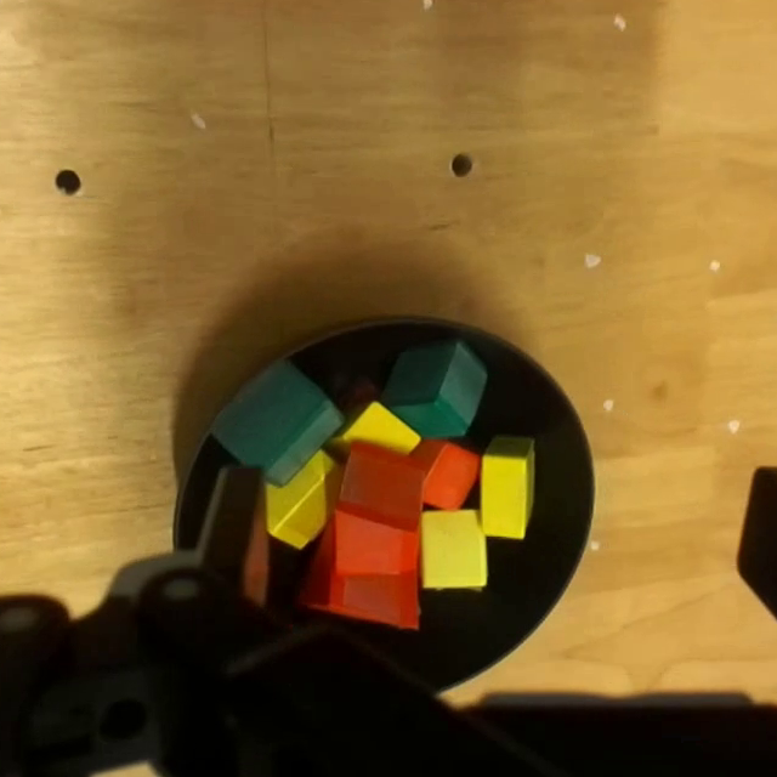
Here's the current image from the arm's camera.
In the real world, how wide is the green block at (434,387) (cm)? Leave out the unit.

3.9

Compute the depth of the yellow-green block at (299,503) in camera coordinates. [cm] Leave out the unit.

36.8

From this vantage point, how far off is the bright yellow block at (510,454) (cm)? Leave out the unit.

37.5

